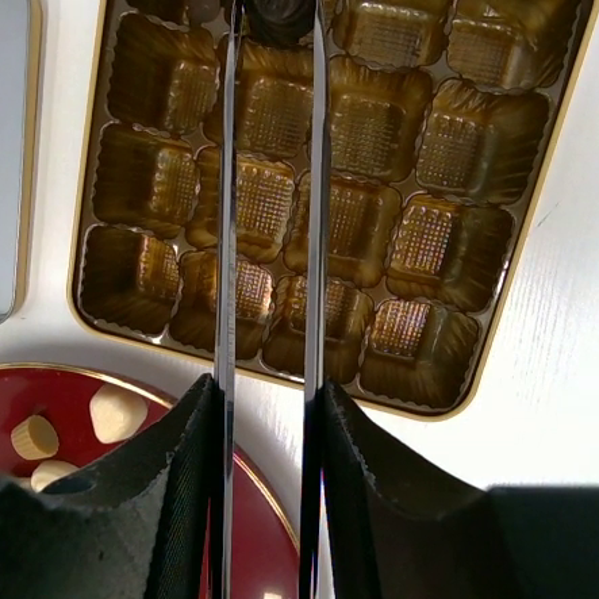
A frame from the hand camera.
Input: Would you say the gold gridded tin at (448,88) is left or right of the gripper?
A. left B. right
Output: B. right
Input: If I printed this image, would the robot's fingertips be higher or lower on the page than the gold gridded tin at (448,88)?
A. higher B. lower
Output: B. lower
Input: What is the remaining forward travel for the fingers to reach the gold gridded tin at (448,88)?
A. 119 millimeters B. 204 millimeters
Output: A. 119 millimeters
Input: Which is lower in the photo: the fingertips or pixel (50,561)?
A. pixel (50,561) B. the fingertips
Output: A. pixel (50,561)
